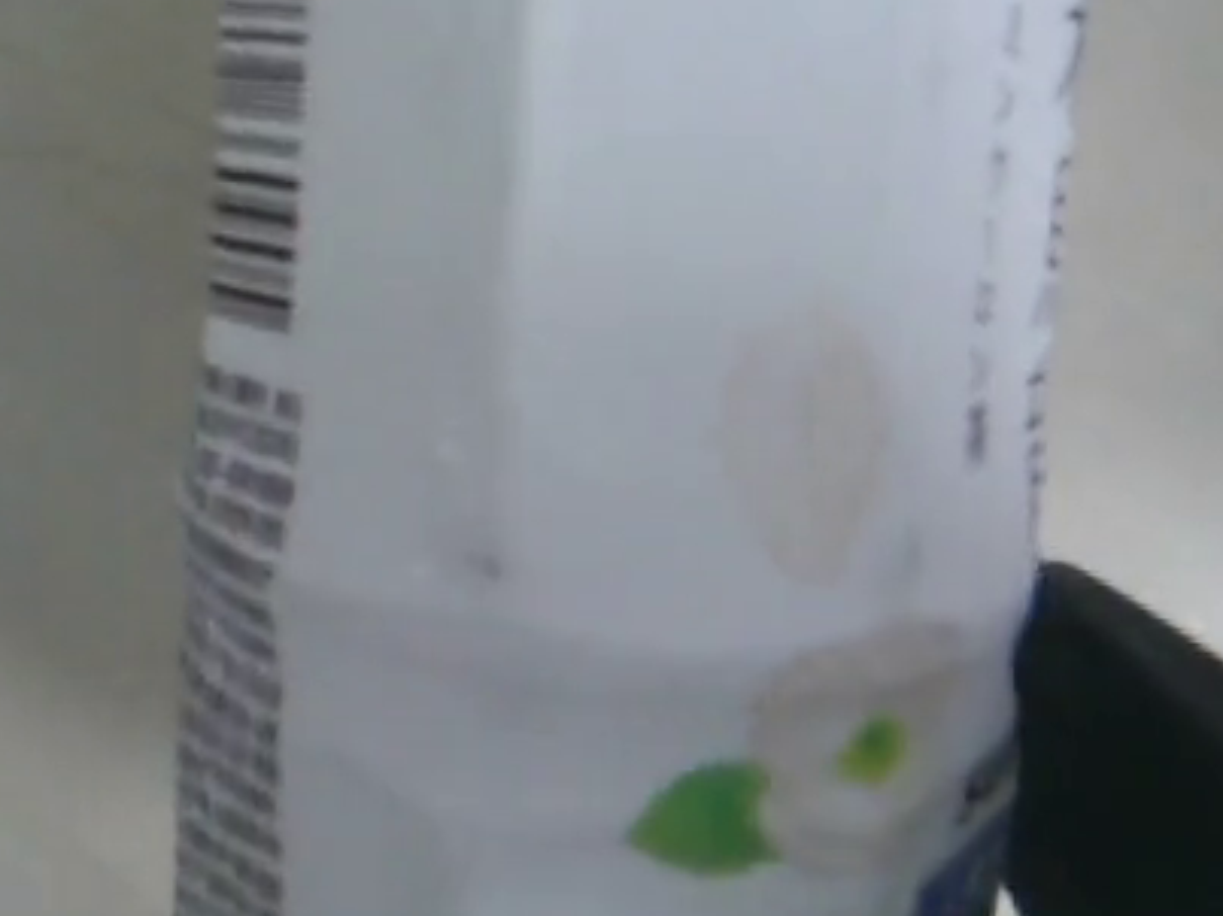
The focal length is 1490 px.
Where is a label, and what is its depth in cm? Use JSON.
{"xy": [614, 301], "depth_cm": 8.4}
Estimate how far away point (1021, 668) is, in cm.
10.8
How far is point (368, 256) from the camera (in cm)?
8.9
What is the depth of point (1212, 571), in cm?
16.0
